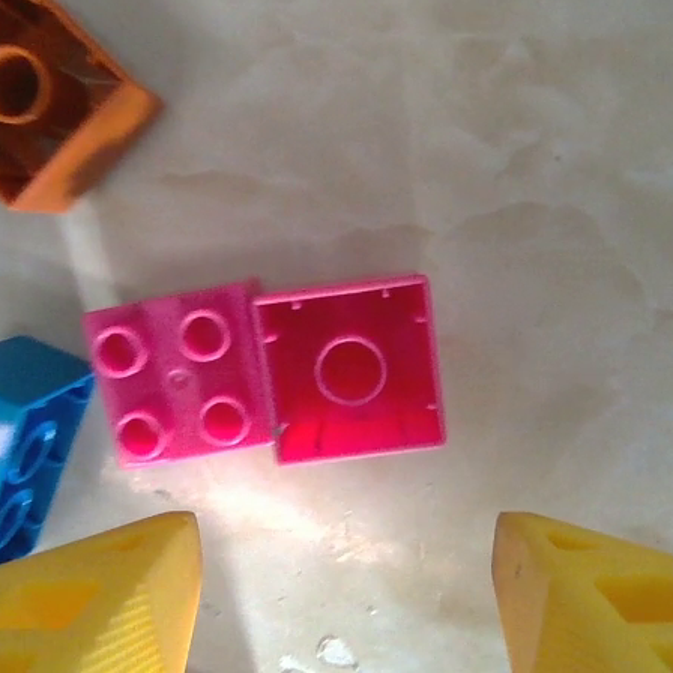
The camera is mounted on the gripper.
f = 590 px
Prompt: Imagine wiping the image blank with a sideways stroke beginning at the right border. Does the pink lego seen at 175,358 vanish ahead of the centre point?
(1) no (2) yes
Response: 1

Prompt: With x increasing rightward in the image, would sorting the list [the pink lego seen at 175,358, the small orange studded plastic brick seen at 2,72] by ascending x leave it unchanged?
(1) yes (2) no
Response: 2

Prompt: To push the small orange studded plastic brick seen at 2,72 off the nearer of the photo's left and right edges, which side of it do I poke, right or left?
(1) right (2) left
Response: 1

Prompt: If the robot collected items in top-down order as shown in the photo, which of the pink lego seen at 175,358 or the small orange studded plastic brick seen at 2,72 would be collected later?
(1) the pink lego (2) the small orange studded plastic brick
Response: 1

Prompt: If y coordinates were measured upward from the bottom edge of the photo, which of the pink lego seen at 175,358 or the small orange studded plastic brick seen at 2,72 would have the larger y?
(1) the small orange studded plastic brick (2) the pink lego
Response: 1

